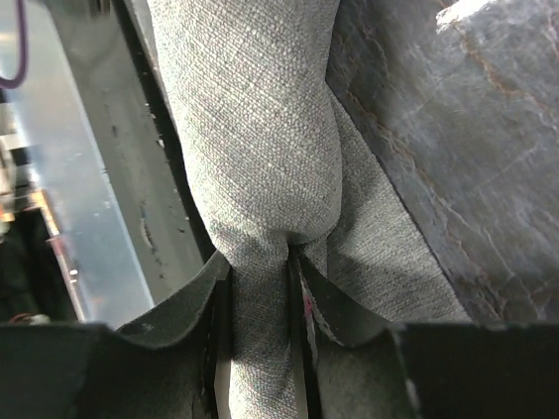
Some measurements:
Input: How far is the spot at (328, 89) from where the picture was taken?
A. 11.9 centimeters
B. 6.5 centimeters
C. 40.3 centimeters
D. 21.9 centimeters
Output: A
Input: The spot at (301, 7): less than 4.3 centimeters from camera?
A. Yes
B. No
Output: B
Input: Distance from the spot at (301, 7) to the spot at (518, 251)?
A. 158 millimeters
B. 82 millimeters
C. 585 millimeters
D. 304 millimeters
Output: B
